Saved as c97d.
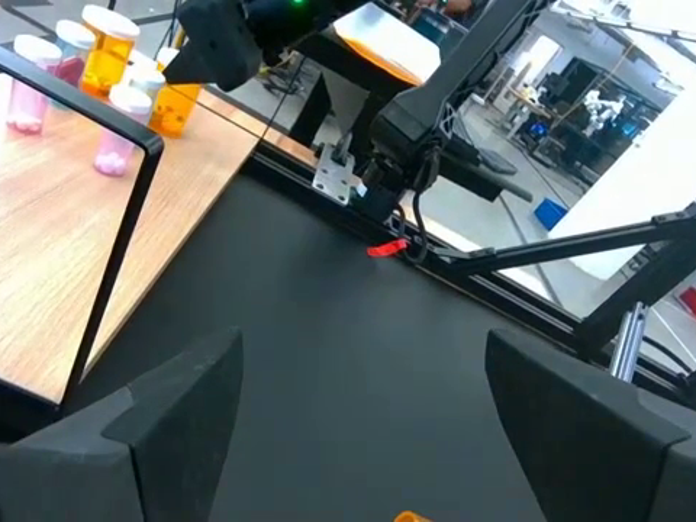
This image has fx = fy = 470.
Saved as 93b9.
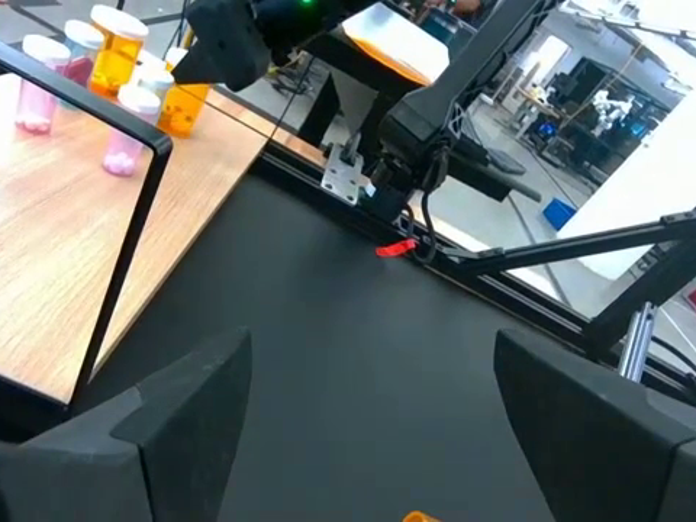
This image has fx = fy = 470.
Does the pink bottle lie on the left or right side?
left
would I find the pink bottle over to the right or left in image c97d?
left
